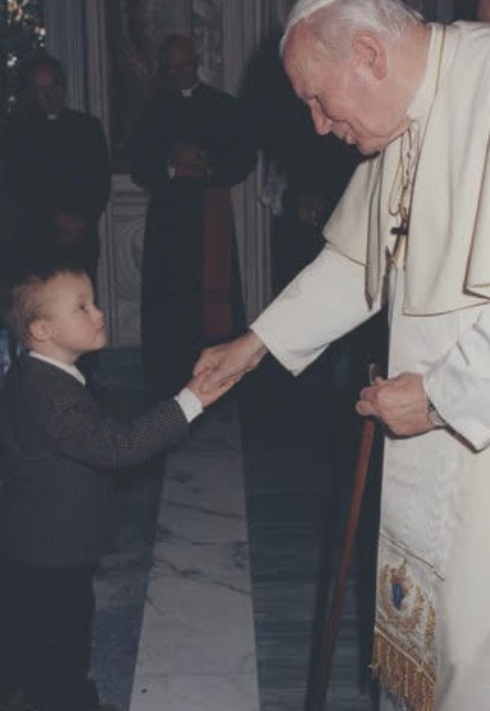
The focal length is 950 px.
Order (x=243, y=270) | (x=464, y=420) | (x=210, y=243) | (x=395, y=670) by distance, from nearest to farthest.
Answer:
1. (x=464, y=420)
2. (x=395, y=670)
3. (x=210, y=243)
4. (x=243, y=270)

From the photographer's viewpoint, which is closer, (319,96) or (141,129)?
(319,96)

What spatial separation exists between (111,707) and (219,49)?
4.99 m

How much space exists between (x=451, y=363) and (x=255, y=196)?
5165 mm

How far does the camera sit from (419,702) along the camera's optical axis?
2102mm

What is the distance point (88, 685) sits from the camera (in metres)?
2.63

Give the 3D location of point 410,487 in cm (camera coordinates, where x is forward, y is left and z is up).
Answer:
(210, -36, -29)

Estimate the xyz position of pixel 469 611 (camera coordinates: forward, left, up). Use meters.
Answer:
(1.98, -0.46, -0.52)

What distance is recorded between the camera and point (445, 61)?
1.97 metres

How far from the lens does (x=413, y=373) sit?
1915 mm

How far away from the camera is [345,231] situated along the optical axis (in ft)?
8.00

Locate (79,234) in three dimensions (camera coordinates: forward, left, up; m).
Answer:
(5.49, 0.95, 0.70)

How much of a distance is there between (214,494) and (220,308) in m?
1.76

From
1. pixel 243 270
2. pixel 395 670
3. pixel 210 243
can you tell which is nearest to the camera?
pixel 395 670

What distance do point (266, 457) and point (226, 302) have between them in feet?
4.35

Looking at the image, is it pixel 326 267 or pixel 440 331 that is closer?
pixel 440 331

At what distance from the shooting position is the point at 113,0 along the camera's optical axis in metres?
6.46

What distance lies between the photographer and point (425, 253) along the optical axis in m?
2.00

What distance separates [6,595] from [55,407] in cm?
56

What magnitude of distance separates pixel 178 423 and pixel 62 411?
0.29 meters

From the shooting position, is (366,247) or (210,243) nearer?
(366,247)

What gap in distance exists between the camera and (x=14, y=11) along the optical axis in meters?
6.85

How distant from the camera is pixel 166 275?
5.71m
